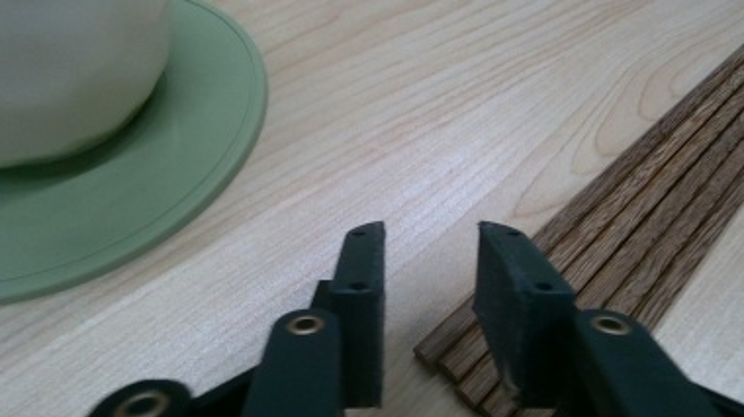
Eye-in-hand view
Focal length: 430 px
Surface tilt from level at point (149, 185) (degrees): 2
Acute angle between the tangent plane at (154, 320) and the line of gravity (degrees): 90
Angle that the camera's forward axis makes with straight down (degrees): 34
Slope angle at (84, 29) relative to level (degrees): 78
